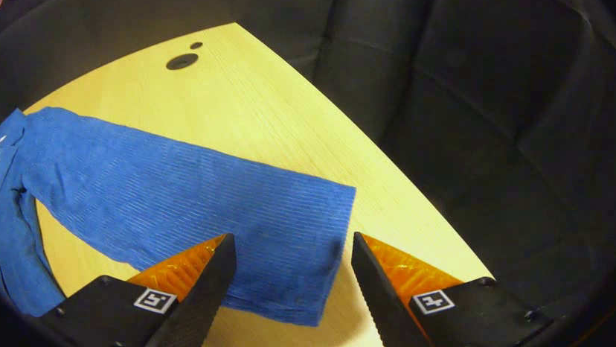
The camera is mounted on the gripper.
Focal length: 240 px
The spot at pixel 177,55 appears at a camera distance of 12.0 inches.
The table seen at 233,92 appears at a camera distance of 10.1 inches.
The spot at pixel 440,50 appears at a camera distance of 15.2 inches.
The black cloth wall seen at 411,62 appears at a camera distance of 18.4 inches.
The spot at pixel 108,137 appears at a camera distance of 8.0 inches.
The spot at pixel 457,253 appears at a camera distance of 6.6 inches.
